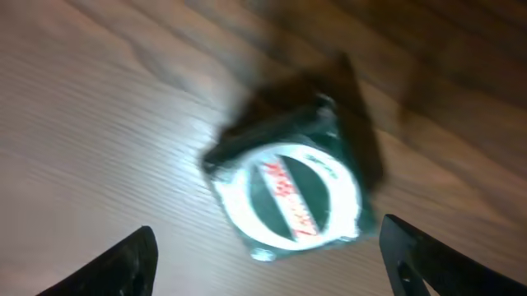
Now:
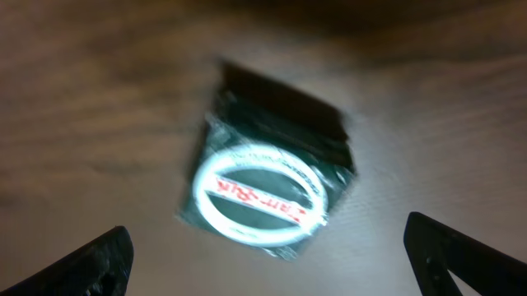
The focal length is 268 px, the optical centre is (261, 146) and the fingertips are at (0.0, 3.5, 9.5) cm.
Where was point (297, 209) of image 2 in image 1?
[310, 229]
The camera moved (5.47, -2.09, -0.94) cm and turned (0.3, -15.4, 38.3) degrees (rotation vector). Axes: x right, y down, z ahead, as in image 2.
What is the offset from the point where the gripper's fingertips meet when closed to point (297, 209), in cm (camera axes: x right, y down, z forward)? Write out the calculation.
Match in image 1: (310, 229)
Lens distortion: small
With the camera's turn undone = (310, 229) rotated by (-0.3, 15.4, -38.3) degrees = (434, 161)
Parallax in x = 434 - 297 = 137 px
Pixels from centre = 434 - 261 = 173 px
Depth = (focal length * move right - pixels from centre * move ahead) / parallax = (268 * 5.47 - 173 * (-0.94)) / 137 = (1465.96 - (-162.62)) / 137 = 1628.58 / 137 = 11.9 cm
Right of the camera = (x - centre x) * depth / focal length = (297 - 261) * 11.9 / 268 = 1.6 cm
Down from the camera = (y - centre y) * depth / focal length = (209 - 146) * 11.9 / 268 = 2.8 cm
Offset = (right, down, depth) - fingertips = (1.6, 2.8, 11.9) - (0.0, 3.5, 9.5) = (1.6, -0.7, 2.4) cm
Between the fingers? no
